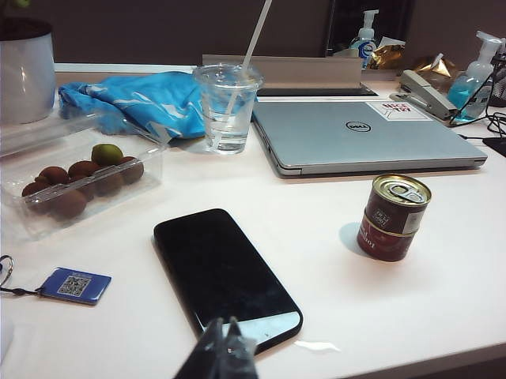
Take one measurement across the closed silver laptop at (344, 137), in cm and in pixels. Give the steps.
True size: about 32.4 cm
Edges: (260, 137), (461, 139)
Size in the image = sqrt((461 - 260)^2 + (139 - 137)^2) = 201 px
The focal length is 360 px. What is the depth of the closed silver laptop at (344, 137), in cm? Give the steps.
Depth = focal length * true size / size in the image = 360 * 32.4 / 201 = 58.0 cm
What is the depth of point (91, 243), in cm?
35.0
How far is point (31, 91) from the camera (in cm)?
51.9
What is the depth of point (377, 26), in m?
0.974
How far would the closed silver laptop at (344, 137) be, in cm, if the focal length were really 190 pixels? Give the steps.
Depth = focal length * true size / size in the image = 190 * 32.4 / 201 = 30.6 cm
